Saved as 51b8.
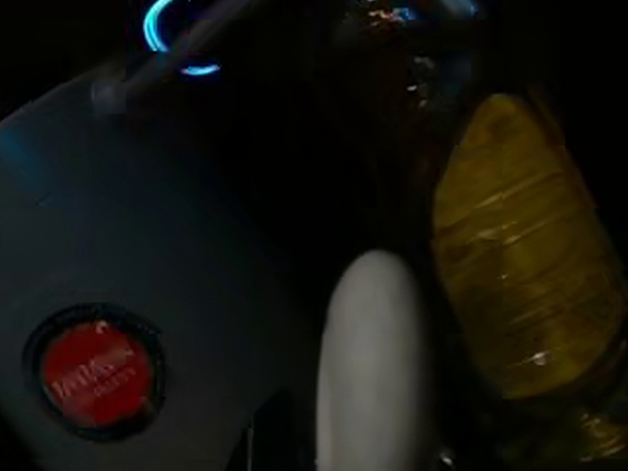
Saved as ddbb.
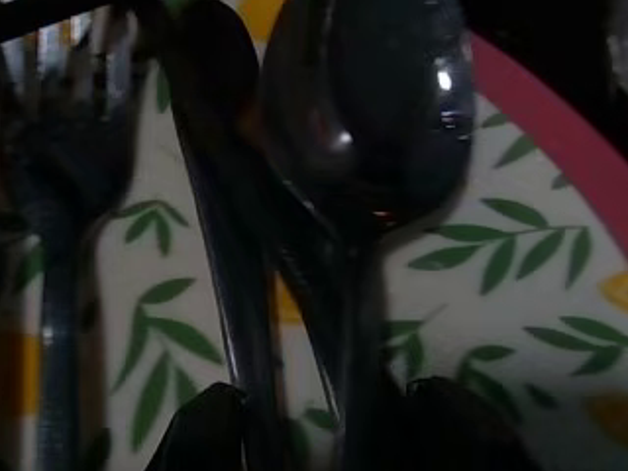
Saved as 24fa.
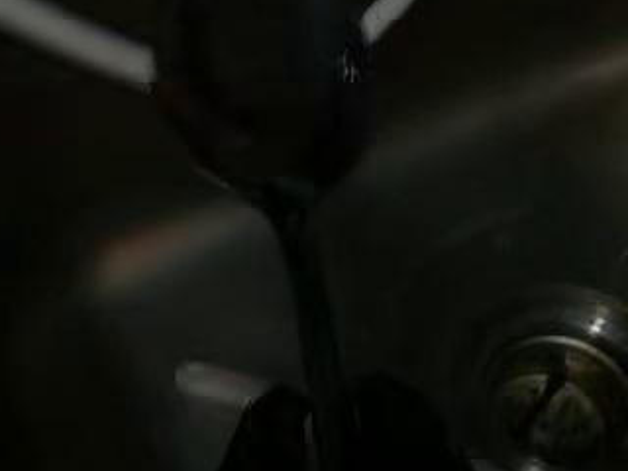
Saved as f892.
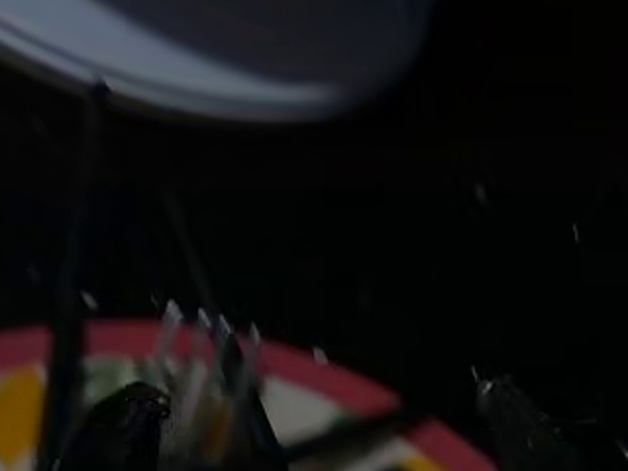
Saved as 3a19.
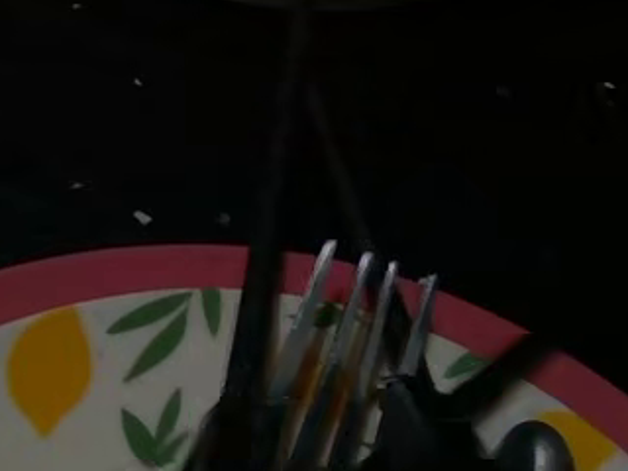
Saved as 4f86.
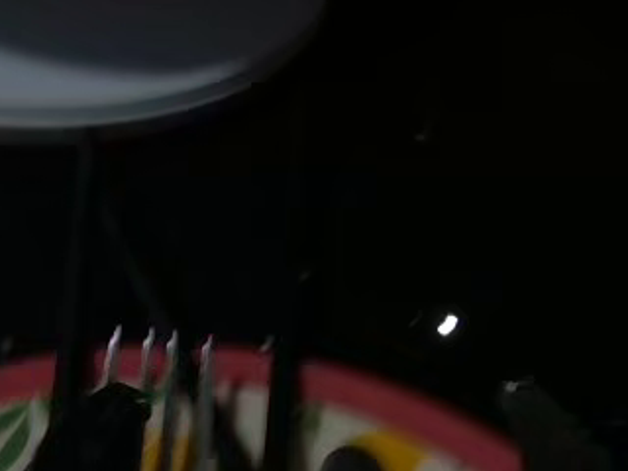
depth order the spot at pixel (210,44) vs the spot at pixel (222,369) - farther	The spot at pixel (210,44)
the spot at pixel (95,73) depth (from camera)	24.9cm
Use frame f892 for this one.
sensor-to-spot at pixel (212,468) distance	16.9cm
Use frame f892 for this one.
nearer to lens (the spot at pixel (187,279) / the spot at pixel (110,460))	The spot at pixel (110,460)
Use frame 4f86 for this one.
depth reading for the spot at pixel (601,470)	8.6cm
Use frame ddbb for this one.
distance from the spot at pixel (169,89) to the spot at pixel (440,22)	4.7cm
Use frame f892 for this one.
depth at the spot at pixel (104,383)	17.2cm
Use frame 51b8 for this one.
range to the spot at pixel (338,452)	6.2cm
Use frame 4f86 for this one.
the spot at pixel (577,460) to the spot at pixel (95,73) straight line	20.1cm
